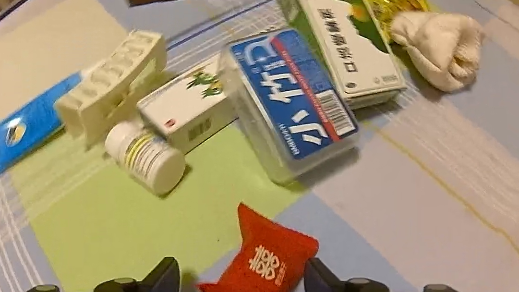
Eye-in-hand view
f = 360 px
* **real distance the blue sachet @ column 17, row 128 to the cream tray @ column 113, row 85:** 3.9 inches
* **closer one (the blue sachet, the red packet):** the red packet
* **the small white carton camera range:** 8.6 inches
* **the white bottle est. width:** 1.1 inches
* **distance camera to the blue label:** 7.6 inches
